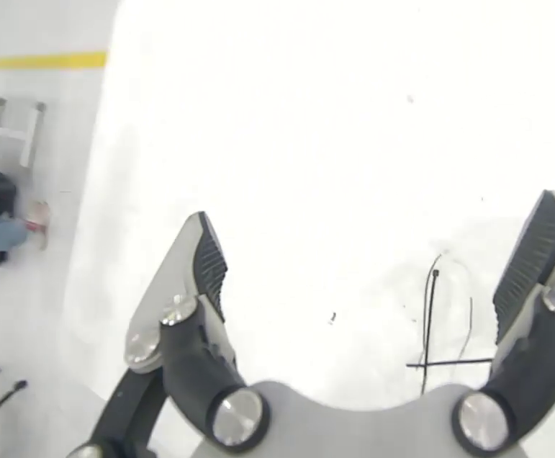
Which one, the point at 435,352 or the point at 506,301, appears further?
the point at 435,352

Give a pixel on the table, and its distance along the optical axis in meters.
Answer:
(380, 15), 0.265 meters

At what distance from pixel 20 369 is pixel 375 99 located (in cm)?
287.5

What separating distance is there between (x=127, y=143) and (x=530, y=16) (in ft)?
1.704

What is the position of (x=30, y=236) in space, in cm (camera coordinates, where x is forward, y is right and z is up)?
(257.3, -148.9, -1.1)

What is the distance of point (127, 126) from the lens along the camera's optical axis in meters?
0.529

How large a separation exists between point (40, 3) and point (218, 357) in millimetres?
3352

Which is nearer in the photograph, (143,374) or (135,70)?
(143,374)

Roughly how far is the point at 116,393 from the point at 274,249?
0.834ft

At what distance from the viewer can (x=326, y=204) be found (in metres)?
0.302

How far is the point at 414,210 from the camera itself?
0.803 ft

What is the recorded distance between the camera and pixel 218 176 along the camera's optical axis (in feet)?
1.313

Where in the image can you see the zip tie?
[430, 312]

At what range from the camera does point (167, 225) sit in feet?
1.489

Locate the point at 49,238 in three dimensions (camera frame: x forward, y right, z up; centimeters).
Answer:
(243.4, -131.5, -2.1)

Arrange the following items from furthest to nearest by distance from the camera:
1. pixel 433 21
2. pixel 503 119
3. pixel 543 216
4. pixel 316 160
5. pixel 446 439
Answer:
pixel 316 160
pixel 433 21
pixel 503 119
pixel 543 216
pixel 446 439

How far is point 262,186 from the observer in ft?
1.170

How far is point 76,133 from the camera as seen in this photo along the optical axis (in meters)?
2.263

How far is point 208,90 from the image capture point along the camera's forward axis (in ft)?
1.384
